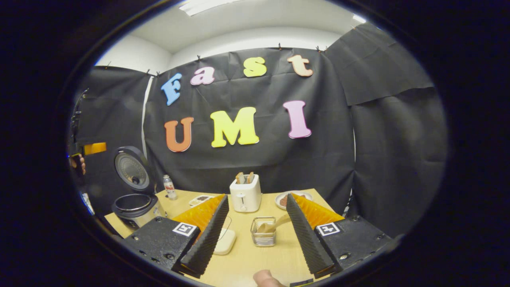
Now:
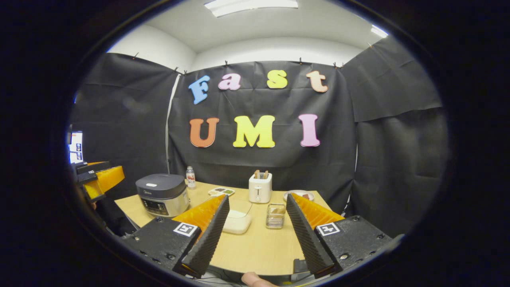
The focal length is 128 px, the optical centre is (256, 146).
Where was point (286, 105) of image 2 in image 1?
[267, 94]
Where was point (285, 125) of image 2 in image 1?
[269, 116]
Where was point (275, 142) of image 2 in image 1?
[259, 137]
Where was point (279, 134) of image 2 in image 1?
[263, 127]
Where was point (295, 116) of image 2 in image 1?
[279, 105]
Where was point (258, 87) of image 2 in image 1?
[234, 77]
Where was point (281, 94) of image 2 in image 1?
[261, 82]
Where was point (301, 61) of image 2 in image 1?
[281, 47]
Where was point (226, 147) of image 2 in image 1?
[205, 149]
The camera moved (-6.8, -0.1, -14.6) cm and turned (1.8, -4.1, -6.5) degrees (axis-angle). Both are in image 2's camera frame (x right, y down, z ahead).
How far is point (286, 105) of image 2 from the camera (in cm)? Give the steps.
Same point in image 1: (267, 94)
Lens distortion: too large to triangulate
Depth ≈ 104.9 cm
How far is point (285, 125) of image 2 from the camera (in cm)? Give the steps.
Same point in image 1: (269, 116)
Lens distortion: small
With the camera's turn undone = (269, 116) rotated by (-1.8, 4.1, 6.5) degrees = (281, 122)
Disparity in x = 281 − 285 = -4 px, too small to triangulate
Depth ≈ 102.3 cm
